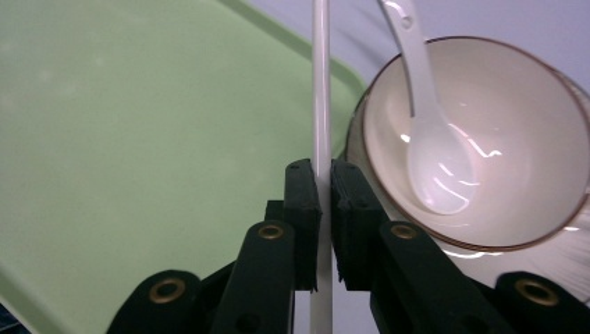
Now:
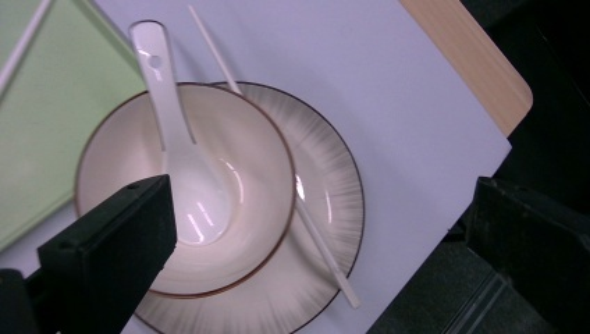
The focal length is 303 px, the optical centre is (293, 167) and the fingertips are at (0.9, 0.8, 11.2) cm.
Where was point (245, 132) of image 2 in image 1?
[485, 90]
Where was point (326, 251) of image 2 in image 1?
out of view
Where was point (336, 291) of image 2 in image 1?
out of view
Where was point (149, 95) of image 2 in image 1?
[402, 57]
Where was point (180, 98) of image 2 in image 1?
[429, 56]
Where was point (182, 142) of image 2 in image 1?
[429, 104]
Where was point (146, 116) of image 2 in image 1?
[397, 81]
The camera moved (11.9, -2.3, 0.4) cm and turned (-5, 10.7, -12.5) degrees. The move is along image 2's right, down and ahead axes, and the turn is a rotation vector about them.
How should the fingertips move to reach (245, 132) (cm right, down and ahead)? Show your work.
In image 1: (485, 90)
Lens distortion: small
With the camera's turn undone = (485, 90) rotated by (5, -10.7, 12.5) degrees = (430, 105)
Parallax in x = 430 − 245 = 185 px
Pixels from centre = 430 − 293 = 137 px
Depth = (focal length × move right − pixels from centre × move ahead) / parallax = (303 × 11.9 − 137 × 0.4) / 185 = (3605.7 − 54.8) / 185 = 3550.9 / 185 = 19.2 cm
Right of the camera = (x − centre x) × depth / focal length = (245 − 293) × 19.2 / 303 = -3.0 cm
Down from the camera = (y − centre y) × depth / focal length = (132 − 167) × 19.2 / 303 = -2.2 cm
From the fingertips = (right, down, depth) − fingertips = (-3.0, -2.2, 19.2) − (0.9, 0.8, 11.2) = (-3.9, -3.0, 8.0) cm
Would the fingertips close on that exact spot? no
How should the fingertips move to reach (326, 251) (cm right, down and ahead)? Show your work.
In image 1: out of view, so can't triangulate
Depth by eye ≈ 22.0 cm
Right of the camera = (x − centre x) × depth / focal length = (326 − 293) × 22.0 / 303 = 2.4 cm
Down from the camera = (y − centre y) × depth / focal length = (251 − 167) × 22.0 / 303 = 6.1 cm
From the fingertips = (right, down, depth) − fingertips = (2.4, 6.1, 22.0) − (0.9, 0.8, 11.2) = (1.5, 5.3, 10.8) cm
Would the fingertips close on that exact spot? no
